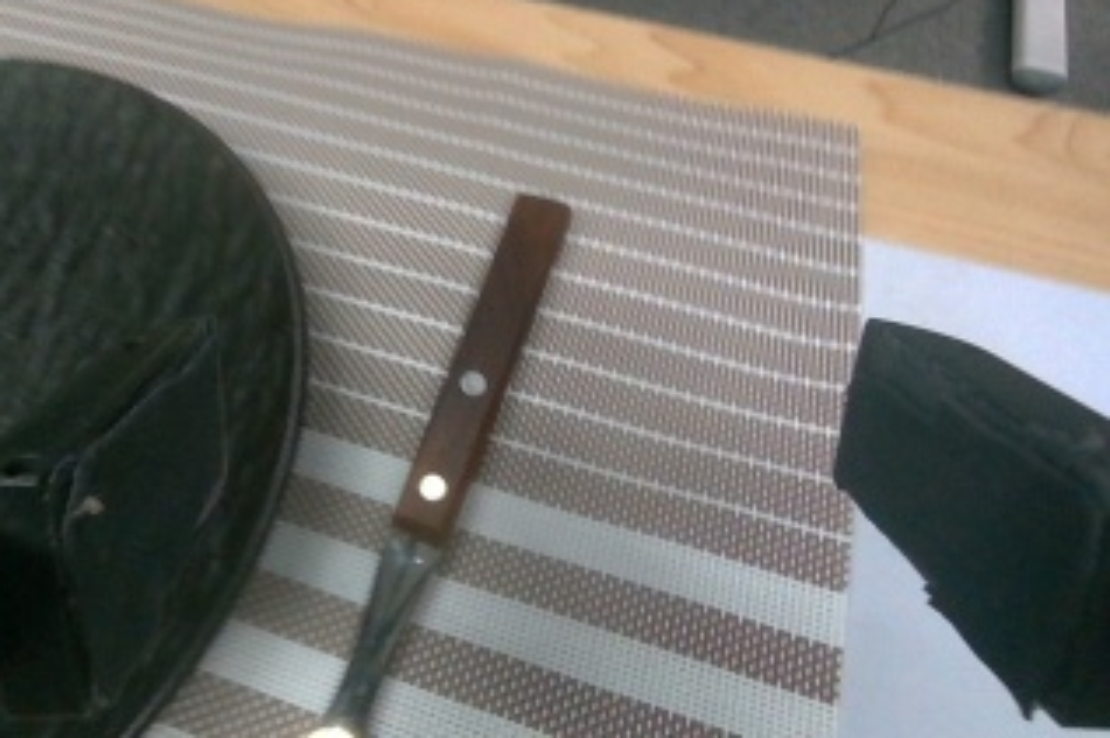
[request] Distance of the striped placemat at [632, 606] from the lens, in mm? Answer in JSON.
[reply] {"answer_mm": 163}
[request] For the log: distance between the striped placemat at [632, 606] and the knife at [467, 403], in mm? Answer in JSON.
[reply] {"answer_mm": 57}
[request] Is the breadth of the reddish wooden handle at [453, 449] smaller than 30mm? Answer in JSON.
[reply] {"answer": true}
